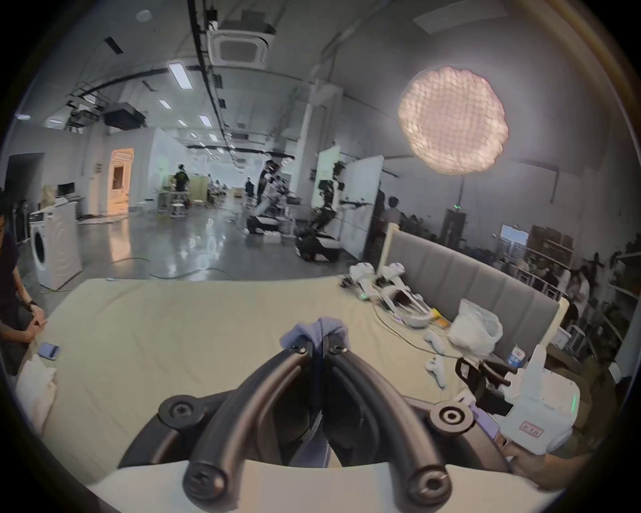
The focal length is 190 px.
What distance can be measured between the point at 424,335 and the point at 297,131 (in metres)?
7.11

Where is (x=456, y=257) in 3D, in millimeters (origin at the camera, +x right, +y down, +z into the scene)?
(704, 3, 825)

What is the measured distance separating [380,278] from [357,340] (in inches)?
22.22

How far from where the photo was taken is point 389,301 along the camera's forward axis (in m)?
0.88

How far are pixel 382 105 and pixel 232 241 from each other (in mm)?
6484

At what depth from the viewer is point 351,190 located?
3342mm

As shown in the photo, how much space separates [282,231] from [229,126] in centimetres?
500.0

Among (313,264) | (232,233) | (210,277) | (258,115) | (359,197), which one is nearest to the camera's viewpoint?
(210,277)

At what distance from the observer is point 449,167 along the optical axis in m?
1.06

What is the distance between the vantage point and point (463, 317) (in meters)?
0.70

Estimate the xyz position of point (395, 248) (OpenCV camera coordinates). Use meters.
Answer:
(0.501, -0.059, 1.216)

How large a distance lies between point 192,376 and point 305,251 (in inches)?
94.69

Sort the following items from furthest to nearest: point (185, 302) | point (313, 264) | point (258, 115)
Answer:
point (258, 115) > point (313, 264) > point (185, 302)

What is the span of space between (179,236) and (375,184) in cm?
361.4

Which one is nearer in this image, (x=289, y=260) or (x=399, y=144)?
(x=289, y=260)

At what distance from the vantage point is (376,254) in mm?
3430

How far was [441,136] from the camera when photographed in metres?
0.98

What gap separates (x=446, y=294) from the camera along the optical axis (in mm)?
859

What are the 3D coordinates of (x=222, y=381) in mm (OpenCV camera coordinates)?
(-258, 328, 382)

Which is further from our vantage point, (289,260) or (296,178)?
(296,178)

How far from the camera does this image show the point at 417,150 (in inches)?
46.41

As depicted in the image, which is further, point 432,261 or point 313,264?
point 313,264

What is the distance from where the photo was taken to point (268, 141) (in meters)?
6.10
